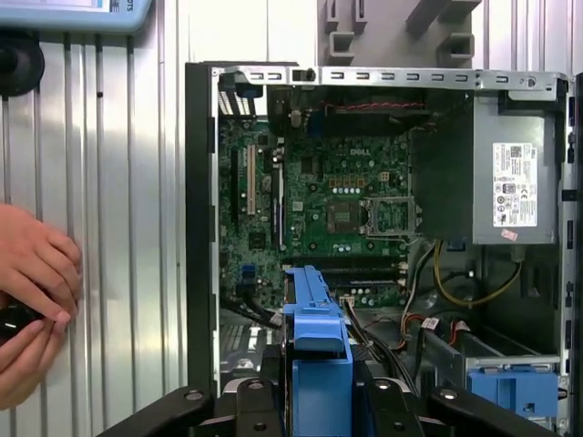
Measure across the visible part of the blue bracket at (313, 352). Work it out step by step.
Real size ≈ 2.0 cm
Edges: (294, 354), (349, 349)
Size in the image = √((349 - 294)² + (354 - 349)²) = 55 px
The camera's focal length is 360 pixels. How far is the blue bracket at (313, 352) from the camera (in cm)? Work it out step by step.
Depth = focal length × real size / size in the image = 360 × 2.0 / 55 = 13.1 cm
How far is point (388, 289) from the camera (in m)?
0.47
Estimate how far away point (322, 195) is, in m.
0.47
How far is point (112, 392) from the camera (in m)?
0.48
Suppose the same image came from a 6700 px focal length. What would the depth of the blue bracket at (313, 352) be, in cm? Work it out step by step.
Depth = focal length × real size / size in the image = 6700 × 2.0 / 55 = 243.6 cm
